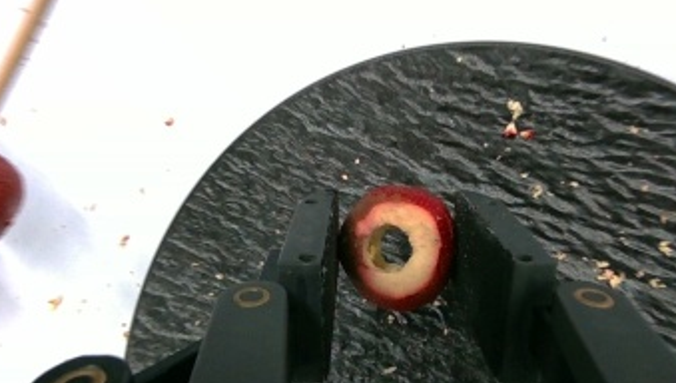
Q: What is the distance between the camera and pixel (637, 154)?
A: 4.6 inches
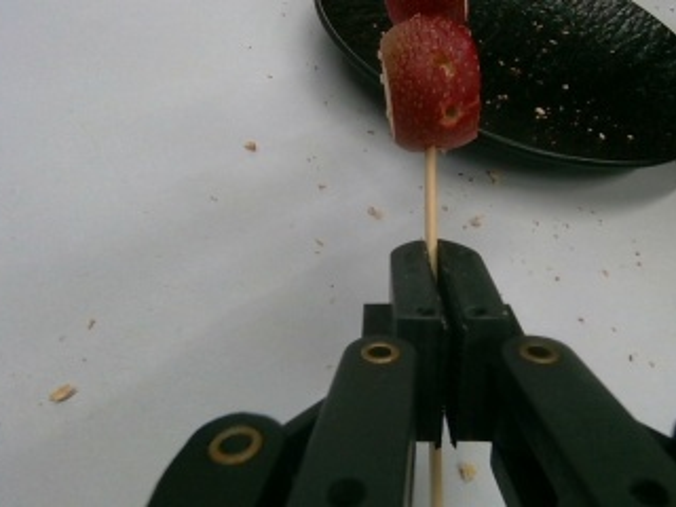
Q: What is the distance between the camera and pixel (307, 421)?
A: 2.7 inches
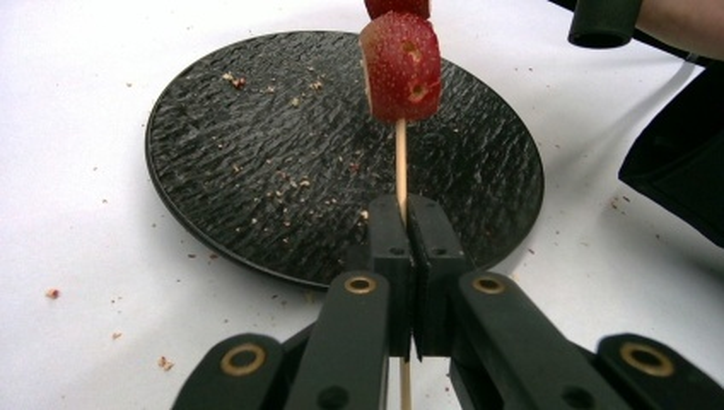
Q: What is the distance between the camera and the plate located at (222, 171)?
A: 7.0 inches
